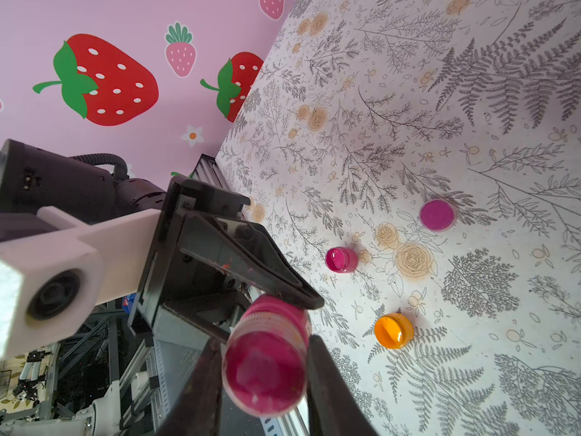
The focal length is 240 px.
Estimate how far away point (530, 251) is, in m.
0.22
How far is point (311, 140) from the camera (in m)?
0.43
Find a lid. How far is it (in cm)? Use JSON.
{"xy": [437, 215], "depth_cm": 26.5}
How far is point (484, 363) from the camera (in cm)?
22.9
